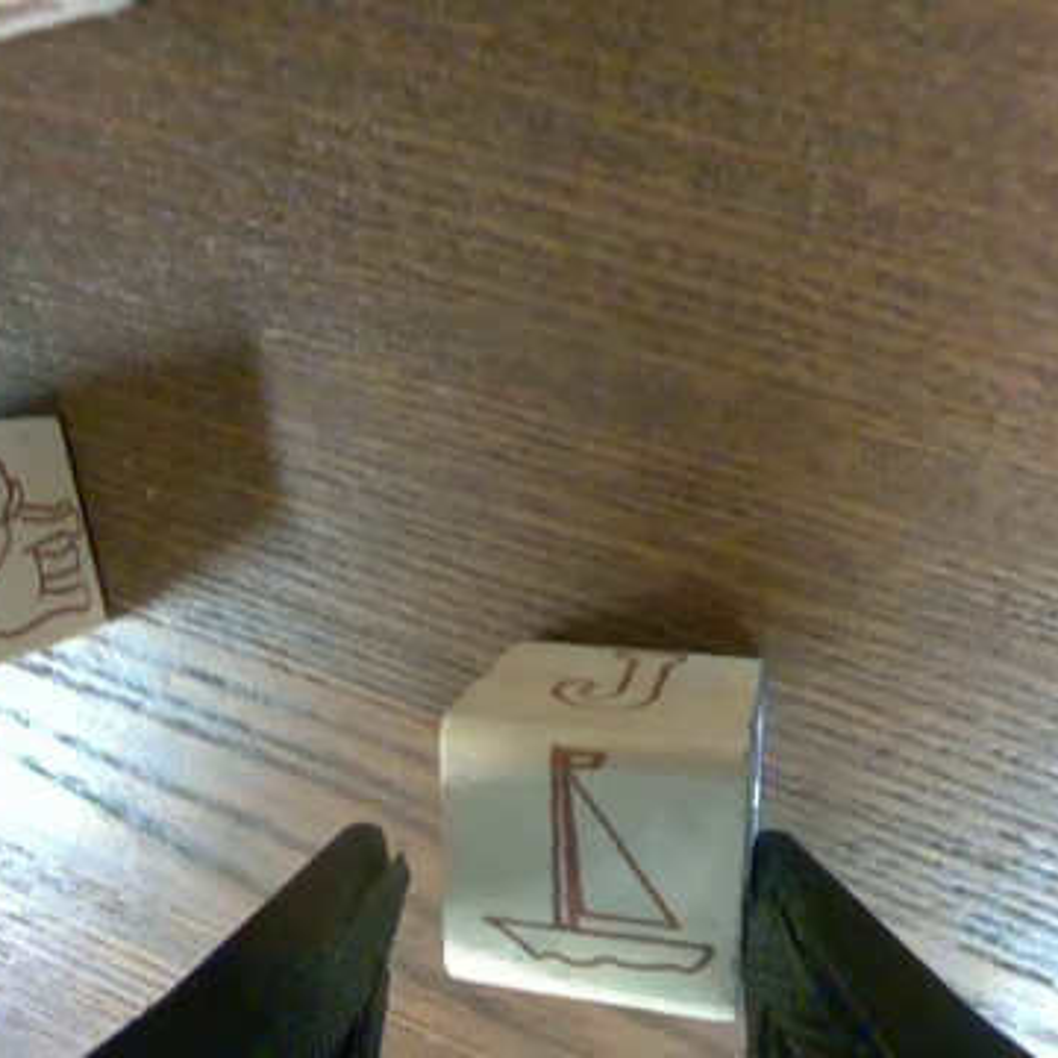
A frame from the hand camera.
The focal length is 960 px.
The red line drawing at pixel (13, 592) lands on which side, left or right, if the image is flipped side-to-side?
Right.
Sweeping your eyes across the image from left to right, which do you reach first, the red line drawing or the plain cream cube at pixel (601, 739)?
The red line drawing.
